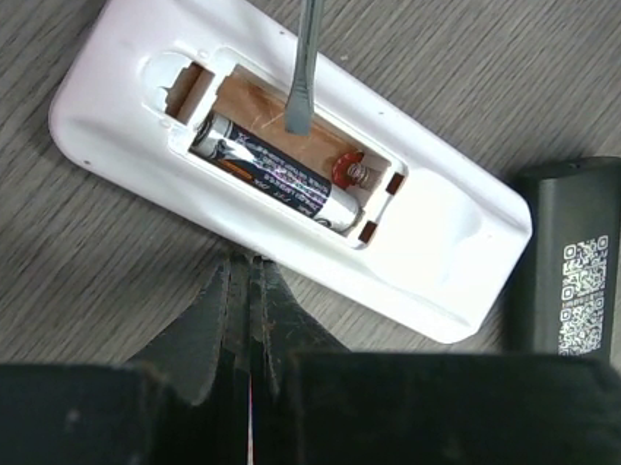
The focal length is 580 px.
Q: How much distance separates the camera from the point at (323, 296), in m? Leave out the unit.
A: 0.167
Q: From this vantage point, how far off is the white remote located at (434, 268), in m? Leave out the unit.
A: 0.155
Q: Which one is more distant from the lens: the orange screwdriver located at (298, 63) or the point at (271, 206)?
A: point at (271, 206)
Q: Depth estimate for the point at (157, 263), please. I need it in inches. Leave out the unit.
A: 5.6
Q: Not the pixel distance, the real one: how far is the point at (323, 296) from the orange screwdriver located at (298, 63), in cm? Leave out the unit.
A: 7.6
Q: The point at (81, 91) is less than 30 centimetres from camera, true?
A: Yes.
